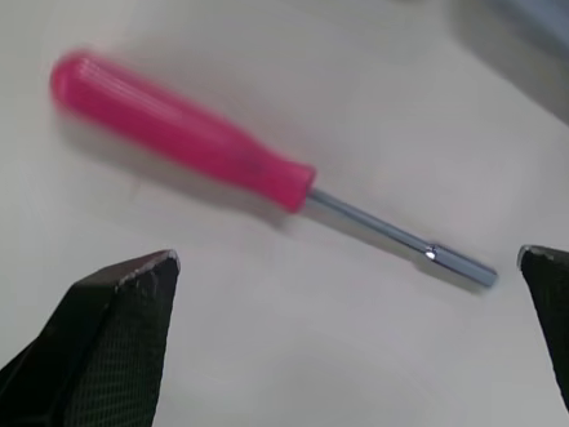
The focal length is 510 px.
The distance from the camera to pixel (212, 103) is 17.8 centimeters.
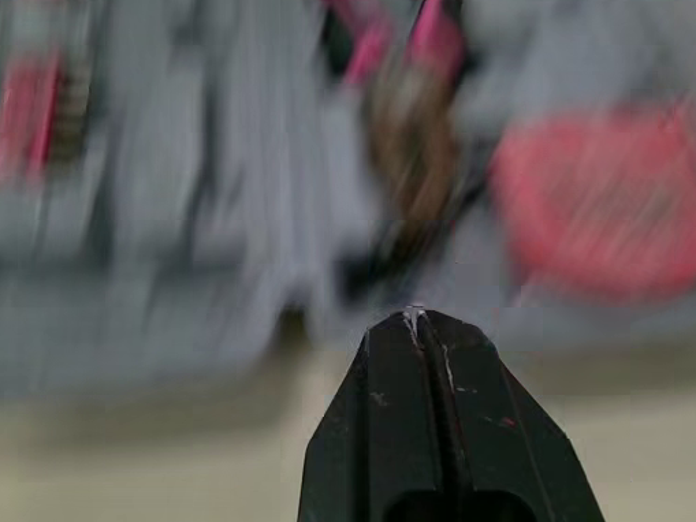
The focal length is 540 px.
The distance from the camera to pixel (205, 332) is 14.0 centimeters.
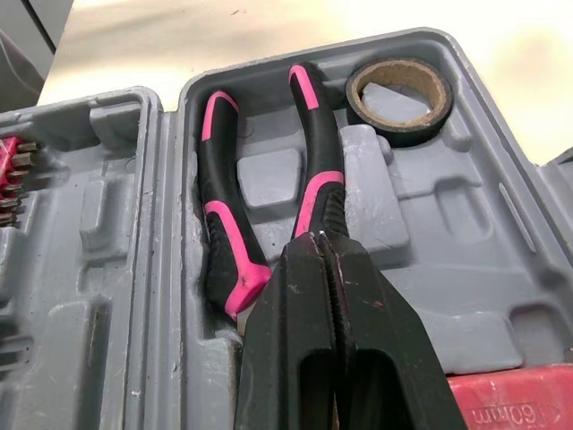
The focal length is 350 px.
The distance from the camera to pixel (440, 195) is 12.1 centimeters.
